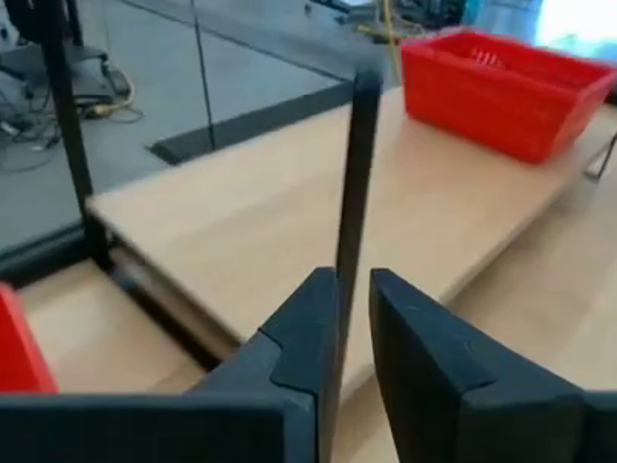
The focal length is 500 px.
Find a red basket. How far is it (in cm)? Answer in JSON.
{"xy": [503, 83], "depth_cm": 36.8}
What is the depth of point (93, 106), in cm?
281.4
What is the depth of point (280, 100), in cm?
311.2
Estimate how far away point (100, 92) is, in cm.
297.4
